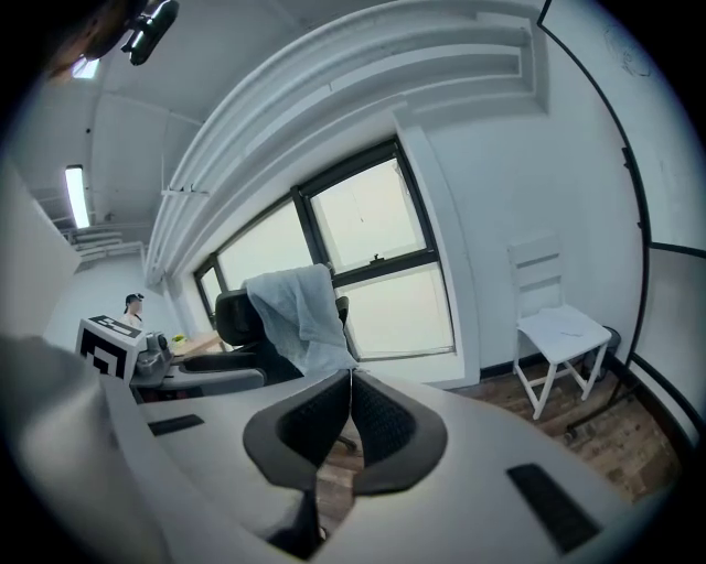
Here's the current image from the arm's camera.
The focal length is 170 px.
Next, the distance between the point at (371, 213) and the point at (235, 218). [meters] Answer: Roughly 1.30 m.
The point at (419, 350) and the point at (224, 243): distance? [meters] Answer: The distance is about 2.54 m.
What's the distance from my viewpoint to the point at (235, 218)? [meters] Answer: Maybe 1.38 m.
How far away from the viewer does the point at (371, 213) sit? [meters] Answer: About 1.20 m from the camera.
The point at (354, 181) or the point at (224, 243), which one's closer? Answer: That would be the point at (354, 181).
